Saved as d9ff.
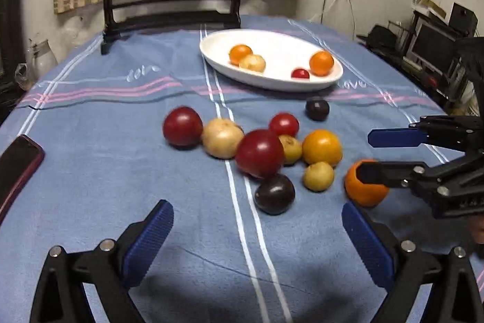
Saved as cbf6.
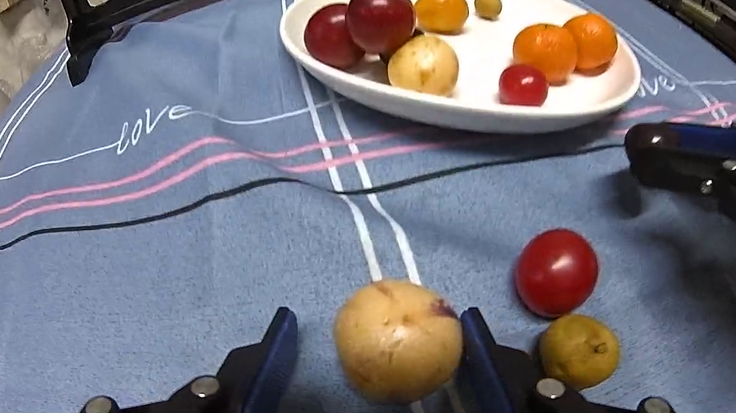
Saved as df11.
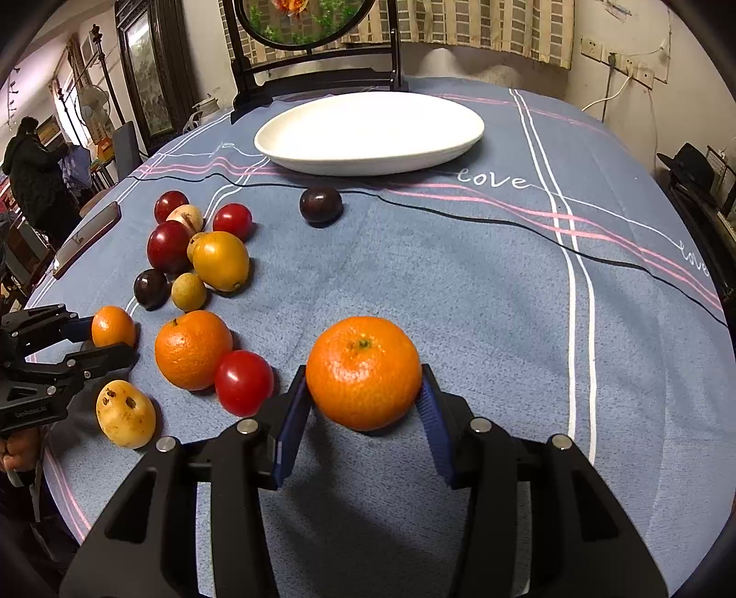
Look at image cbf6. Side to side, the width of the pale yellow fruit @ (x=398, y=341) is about 0.036 metres.
